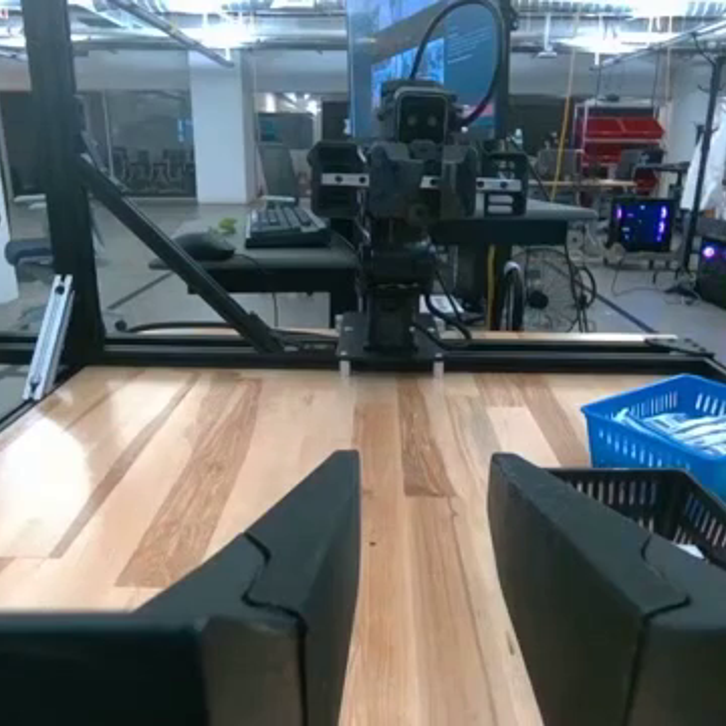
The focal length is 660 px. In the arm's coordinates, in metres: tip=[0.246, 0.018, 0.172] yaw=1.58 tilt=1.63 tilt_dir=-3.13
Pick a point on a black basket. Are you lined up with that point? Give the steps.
Black basket: at (656, 497)
Going straight down, the gripper lands: below the image
Error right in the image: about 0.179 m
Error up in the image: about 0.274 m
Image right, in the arm's axes = (cos(yaw), sin(yaw)) = (cos(1.58), sin(1.58)) = (-0.009, 1.000)
Image up, in the arm's axes = (-sin(yaw), cos(yaw)) = (-1.000, -0.009)
Move = error right * image right + error up * image up = 0.179 * (-0.009, 1.000) + 0.274 * (-1.000, -0.009) = (-0.276, 0.177) m
New position = tip + move = (0.246, 0.018) + (-0.276, 0.177) = (-0.030, 0.195) m
Distance to move = sqrt((-0.276)^2 + 0.177^2) = 0.328 m
Lined up (within 0.02 m)? 0.328 >= 0.02, so no
